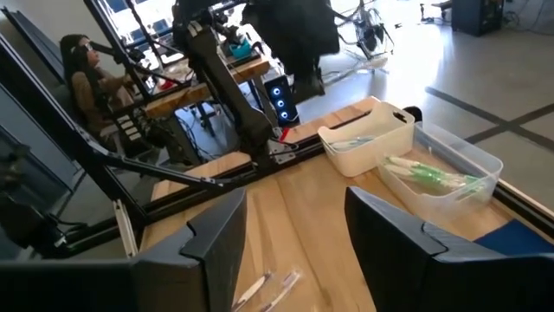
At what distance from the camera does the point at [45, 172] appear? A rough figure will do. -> 272 cm, roughly.
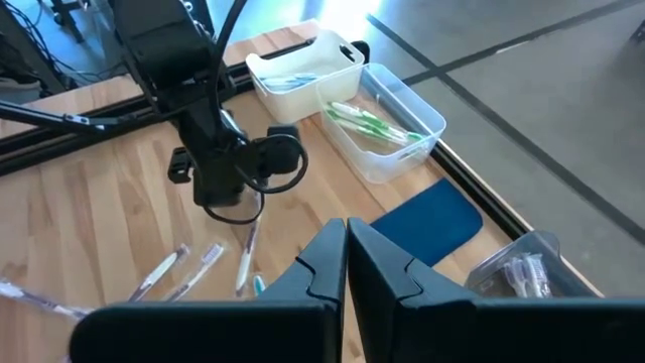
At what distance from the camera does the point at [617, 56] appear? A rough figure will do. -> 211 cm, roughly.
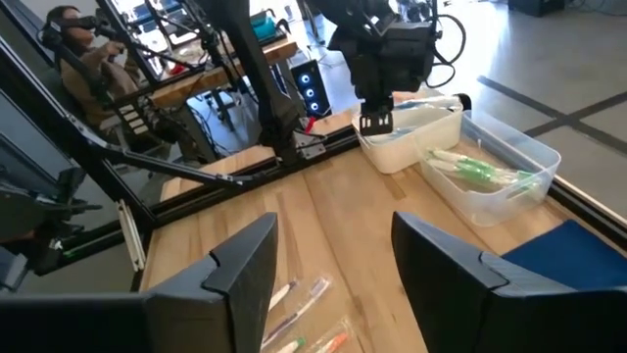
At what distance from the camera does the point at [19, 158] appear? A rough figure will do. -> 255 cm, roughly.
